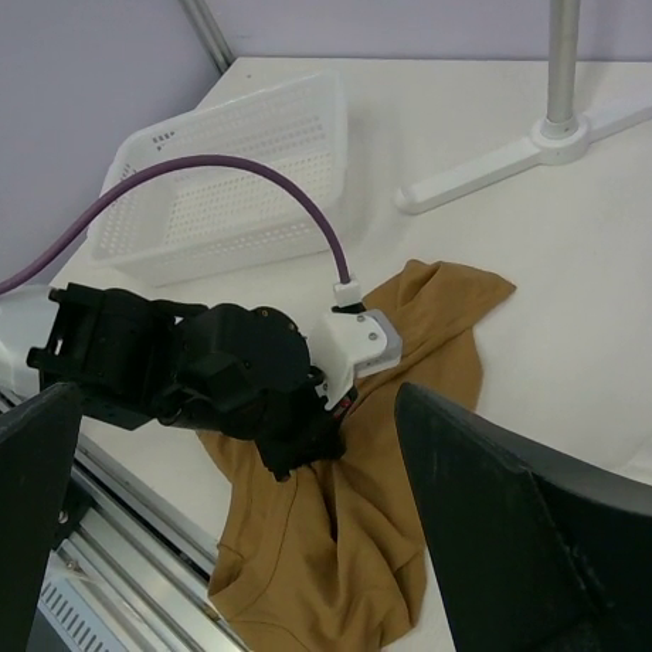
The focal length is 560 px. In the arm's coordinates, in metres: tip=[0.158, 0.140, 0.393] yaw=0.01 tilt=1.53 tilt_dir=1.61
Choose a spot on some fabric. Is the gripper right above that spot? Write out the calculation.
Fabric: at (318, 570)
Spot straight below the gripper: (453, 614)
Error right in the image ≈ -0.095 m
Error up in the image ≈ 0.033 m
Image right, in the arm's axes = (cos(yaw), sin(yaw)) = (cos(0.01), sin(0.01)) = (1.000, 0.010)
Image up, in the arm's axes = (-sin(yaw), cos(yaw)) = (-0.010, 1.000)
Move = error right × image right + error up × image up = -0.095 × (1.000, 0.010) + 0.033 × (-0.010, 1.000) = (-0.095, 0.032) m
Target = tip + move = (0.158, 0.140) + (-0.095, 0.032) = (0.063, 0.172) m
Length of the move = √((-0.095)² + 0.032²) = 0.100 m
Lined up (within 0.02 m)? 0.100 ≥ 0.02, so no
